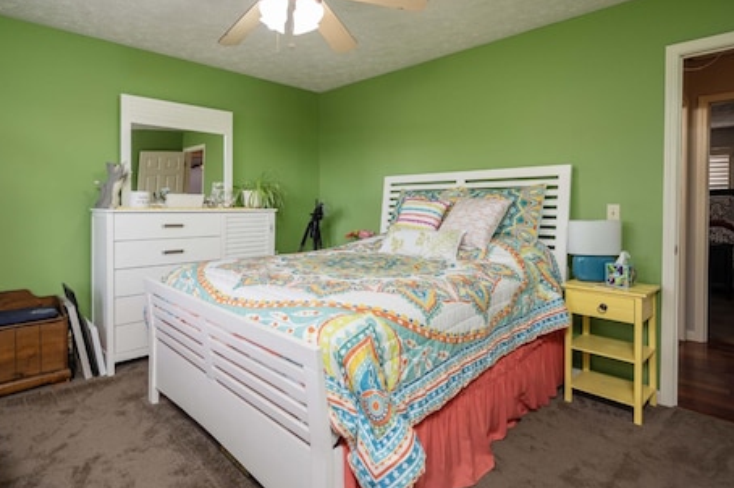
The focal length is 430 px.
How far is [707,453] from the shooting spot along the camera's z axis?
233cm

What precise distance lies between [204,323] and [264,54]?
254cm

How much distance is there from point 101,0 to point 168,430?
2.62 metres

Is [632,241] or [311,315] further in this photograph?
[632,241]

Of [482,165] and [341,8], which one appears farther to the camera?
[482,165]

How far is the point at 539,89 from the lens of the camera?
3224 millimetres

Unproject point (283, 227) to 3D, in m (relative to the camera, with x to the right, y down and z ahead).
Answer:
(-0.92, -0.19, 4.55)

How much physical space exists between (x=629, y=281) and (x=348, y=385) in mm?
2071

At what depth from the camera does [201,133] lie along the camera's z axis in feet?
12.2

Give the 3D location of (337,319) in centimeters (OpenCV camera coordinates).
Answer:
(-11, 26, 152)

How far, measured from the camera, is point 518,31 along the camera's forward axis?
3235 millimetres

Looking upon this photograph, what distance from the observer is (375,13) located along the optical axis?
2833mm

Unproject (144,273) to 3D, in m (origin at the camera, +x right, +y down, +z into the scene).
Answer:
(-1.67, 0.22, 3.06)

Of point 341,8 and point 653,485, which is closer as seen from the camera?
point 653,485

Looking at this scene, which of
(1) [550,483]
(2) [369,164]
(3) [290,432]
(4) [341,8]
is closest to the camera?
(3) [290,432]

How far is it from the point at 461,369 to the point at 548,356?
42.6 inches

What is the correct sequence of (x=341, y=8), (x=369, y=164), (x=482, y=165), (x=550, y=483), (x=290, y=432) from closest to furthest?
(x=290, y=432)
(x=550, y=483)
(x=341, y=8)
(x=482, y=165)
(x=369, y=164)

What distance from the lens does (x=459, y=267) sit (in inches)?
98.6

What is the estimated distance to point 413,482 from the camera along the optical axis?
144 cm

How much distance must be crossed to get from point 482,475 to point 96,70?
145 inches

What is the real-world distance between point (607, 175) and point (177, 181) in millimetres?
3287

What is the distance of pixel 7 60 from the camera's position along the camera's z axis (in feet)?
8.69

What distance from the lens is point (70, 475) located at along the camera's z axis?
1.85 metres
